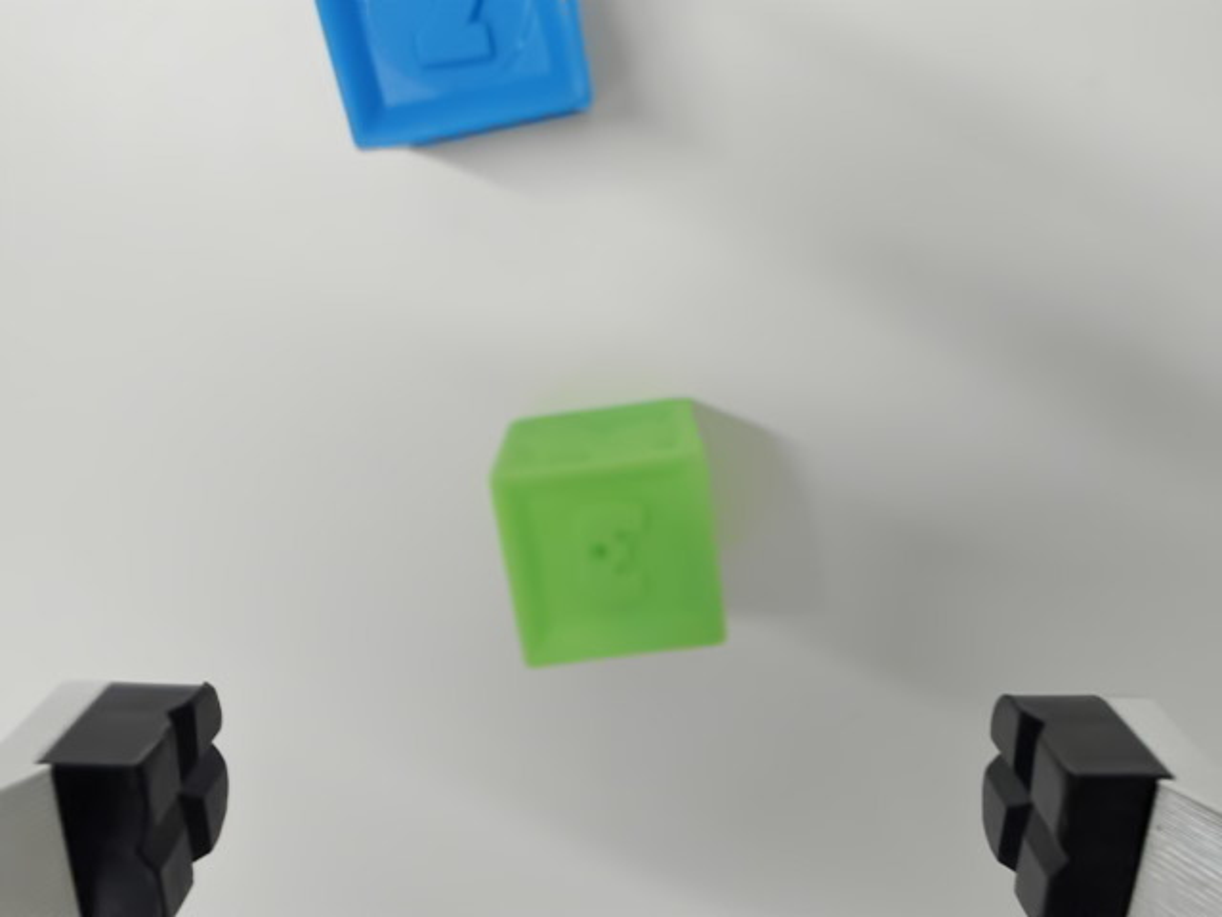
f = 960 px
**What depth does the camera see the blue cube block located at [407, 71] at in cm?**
around 21.2 centimeters

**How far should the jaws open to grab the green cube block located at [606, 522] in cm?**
around 5.3 centimeters

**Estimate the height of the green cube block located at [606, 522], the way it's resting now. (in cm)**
around 5.3 centimeters

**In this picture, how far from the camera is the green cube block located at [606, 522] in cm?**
around 24.2 centimeters

